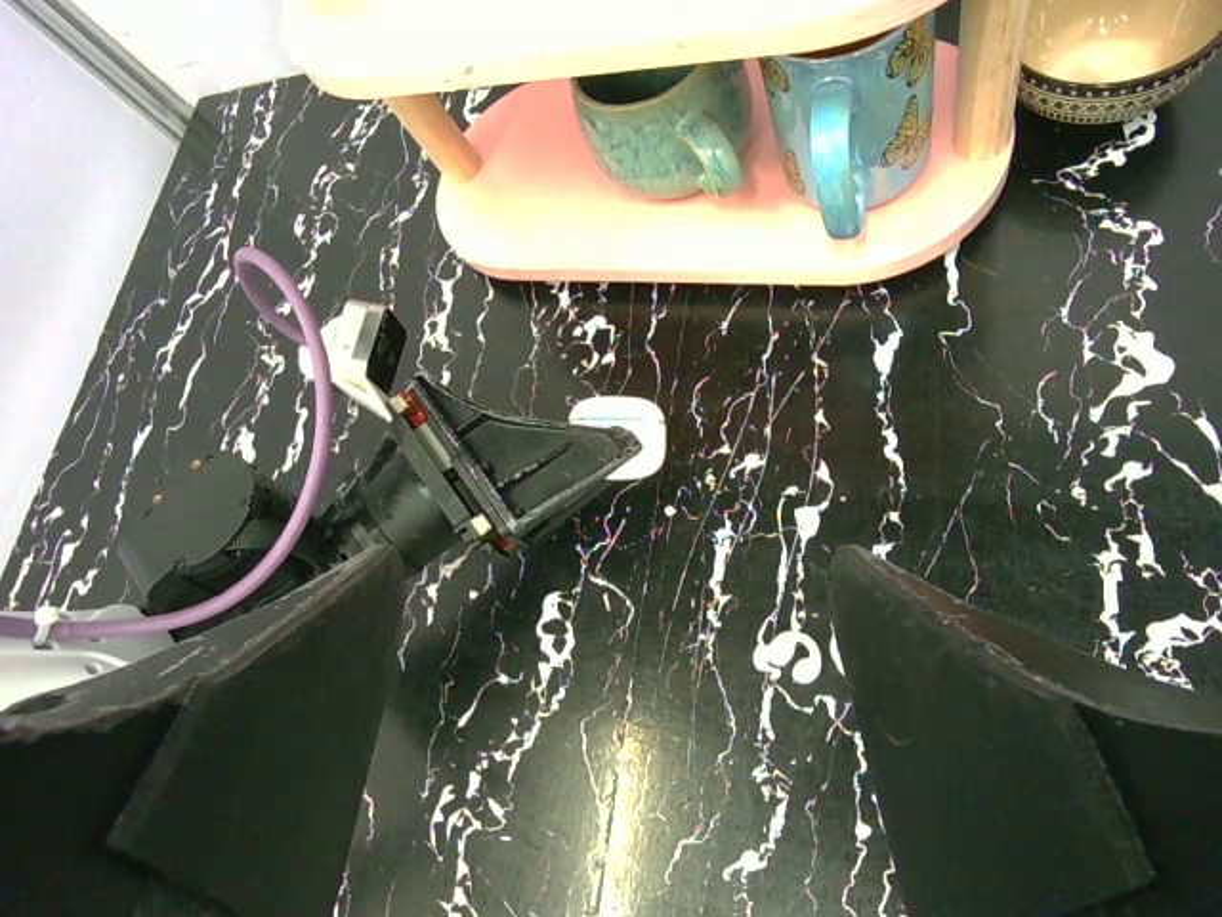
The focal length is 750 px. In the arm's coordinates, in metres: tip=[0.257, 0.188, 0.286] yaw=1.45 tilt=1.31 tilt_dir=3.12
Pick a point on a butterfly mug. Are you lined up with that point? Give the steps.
Butterfly mug: at (850, 109)
Spot straight below the gripper: (820, 705)
Error right in the image ≈ 0.065 m
Error up in the image ≈ 0.247 m
Image right, in the arm's axes = (cos(yaw), sin(yaw)) = (cos(1.45), sin(1.45)) = (0.121, 0.993)
Image up, in the arm's axes = (-sin(yaw), cos(yaw)) = (-0.993, 0.121)
Move = error right * image right + error up * image up = 0.065 * (0.121, 0.993) + 0.247 * (-0.993, 0.121) = (-0.237, 0.094) m
Target = tip + move = (0.257, 0.188) + (-0.237, 0.094) = (0.020, 0.282) m
Length of the move = sqrt((-0.237)^2 + 0.094^2) = 0.255 m
Lined up (within 0.02 m)? 0.255 >= 0.02, so no
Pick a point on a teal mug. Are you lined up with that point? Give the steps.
Teal mug: at (663, 132)
Spot straight below the gripper: (820, 705)
Error right in the image ≈ -0.035 m
Error up in the image ≈ 0.302 m
Image right, in the arm's axes = (cos(yaw), sin(yaw)) = (cos(1.45), sin(1.45)) = (0.121, 0.993)
Image up, in the arm's axes = (-sin(yaw), cos(yaw)) = (-0.993, 0.121)
Move = error right * image right + error up * image up = -0.035 * (0.121, 0.993) + 0.302 * (-0.993, 0.121) = (-0.304, 0.002) m
Target = tip + move = (0.257, 0.188) + (-0.304, 0.002) = (-0.047, 0.190) m
Length of the move = sqrt((-0.304)^2 + 0.002^2) = 0.304 m
Lined up (within 0.02 m)? 0.304 >= 0.02, so no
